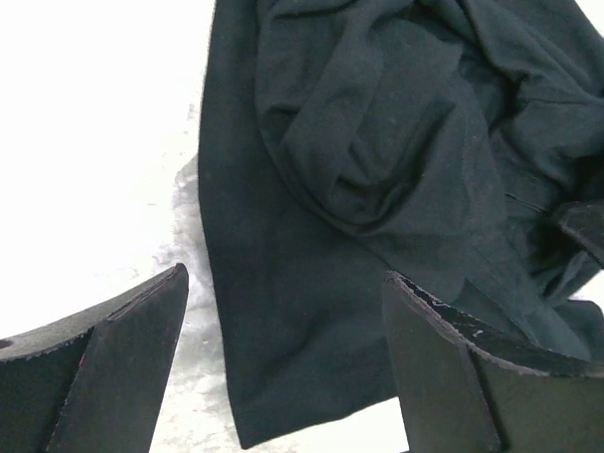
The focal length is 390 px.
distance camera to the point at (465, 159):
21.4cm
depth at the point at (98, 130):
18.7cm
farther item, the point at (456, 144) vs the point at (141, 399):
the point at (456, 144)
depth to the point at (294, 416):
24.2cm
